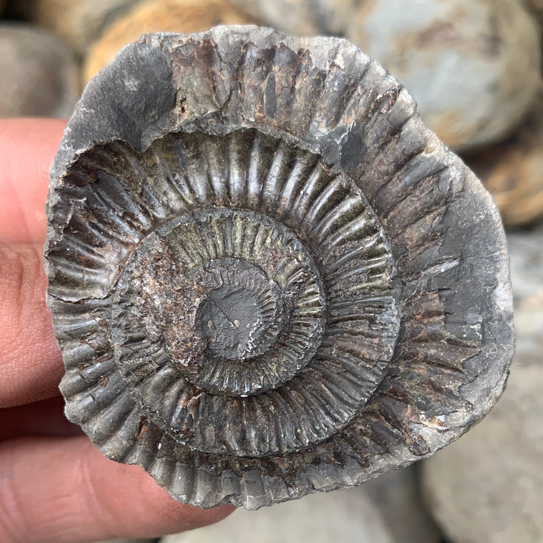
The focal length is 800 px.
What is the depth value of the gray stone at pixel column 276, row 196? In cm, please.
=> The depth is 10 centimetres.
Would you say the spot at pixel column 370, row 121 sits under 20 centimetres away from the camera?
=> yes
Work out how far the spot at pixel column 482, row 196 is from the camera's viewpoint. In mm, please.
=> Roughly 103 millimetres.
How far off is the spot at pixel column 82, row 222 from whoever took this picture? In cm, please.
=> Its depth is about 10 centimetres.
